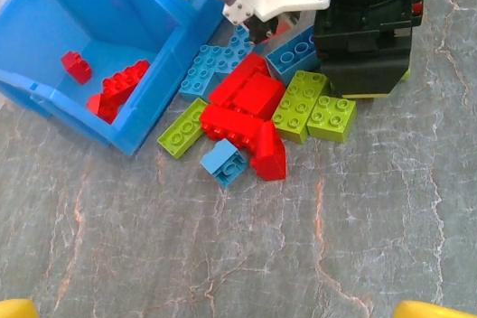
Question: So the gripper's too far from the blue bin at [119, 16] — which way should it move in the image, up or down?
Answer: up

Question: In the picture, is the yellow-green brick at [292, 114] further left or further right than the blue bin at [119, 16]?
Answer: right

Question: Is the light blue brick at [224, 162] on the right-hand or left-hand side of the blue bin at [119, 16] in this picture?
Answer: right

